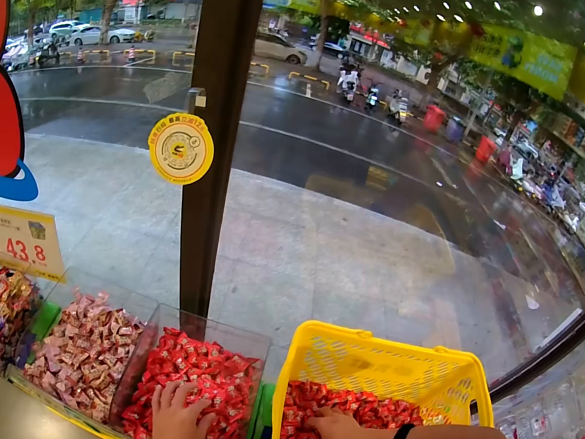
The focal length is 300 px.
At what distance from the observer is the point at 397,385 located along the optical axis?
2.043 ft

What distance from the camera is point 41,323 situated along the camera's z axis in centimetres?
52.5

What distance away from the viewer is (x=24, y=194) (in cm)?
54.9

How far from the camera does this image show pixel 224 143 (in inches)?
17.69

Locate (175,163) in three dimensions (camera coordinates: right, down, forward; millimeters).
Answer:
(-140, -72, 343)

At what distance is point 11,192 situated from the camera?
21.60 inches

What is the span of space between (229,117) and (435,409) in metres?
0.809

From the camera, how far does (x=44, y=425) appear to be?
93.1 cm

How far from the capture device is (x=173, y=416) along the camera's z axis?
36.8cm

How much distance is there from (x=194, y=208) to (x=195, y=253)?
0.384 ft

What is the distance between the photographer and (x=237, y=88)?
40.0 cm

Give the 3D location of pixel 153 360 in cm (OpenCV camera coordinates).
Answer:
(-29.5, 30.2, 54.0)

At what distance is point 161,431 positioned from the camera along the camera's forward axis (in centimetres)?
34.2

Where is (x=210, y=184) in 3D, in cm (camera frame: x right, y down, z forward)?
(-13.5, -6.0, 48.5)
